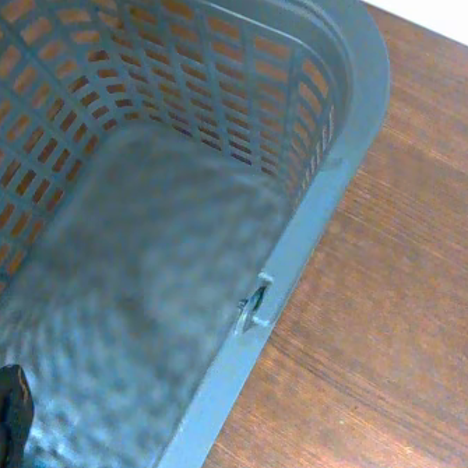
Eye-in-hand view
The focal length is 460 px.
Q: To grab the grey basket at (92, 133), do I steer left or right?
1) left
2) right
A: 1
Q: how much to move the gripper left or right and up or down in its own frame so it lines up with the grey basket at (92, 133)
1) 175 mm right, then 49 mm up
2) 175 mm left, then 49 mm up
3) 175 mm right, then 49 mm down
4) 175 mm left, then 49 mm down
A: 4
